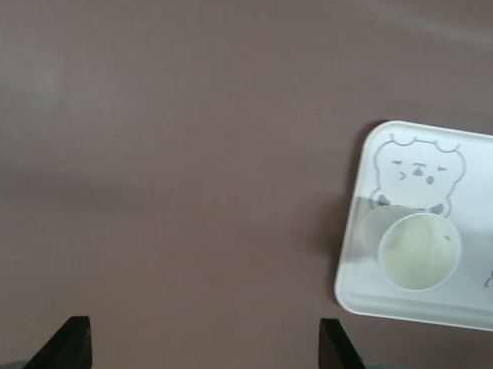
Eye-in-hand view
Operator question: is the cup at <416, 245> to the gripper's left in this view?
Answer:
nope
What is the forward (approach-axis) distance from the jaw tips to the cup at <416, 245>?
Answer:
about 24.5 cm
